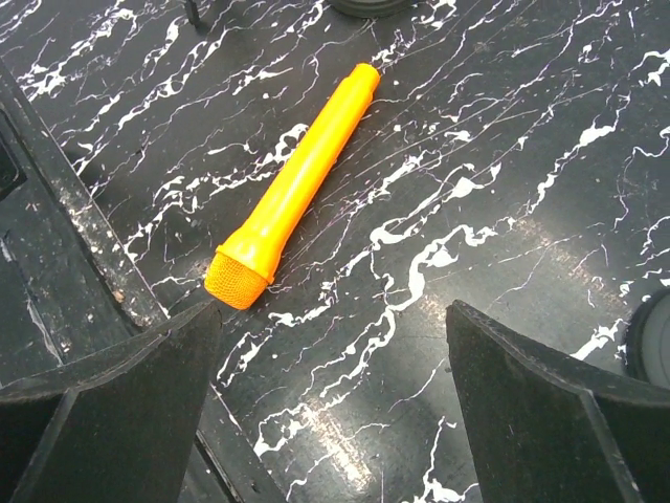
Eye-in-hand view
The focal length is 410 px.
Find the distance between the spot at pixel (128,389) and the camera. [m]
about 0.084 m
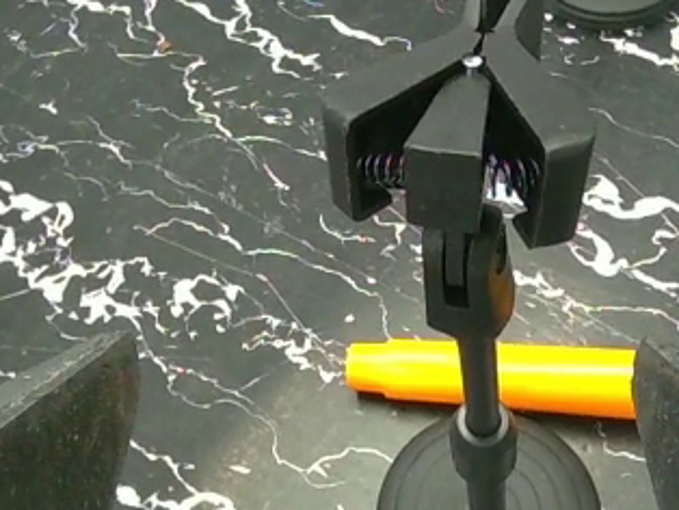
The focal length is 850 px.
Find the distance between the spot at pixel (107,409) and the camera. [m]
about 0.137 m
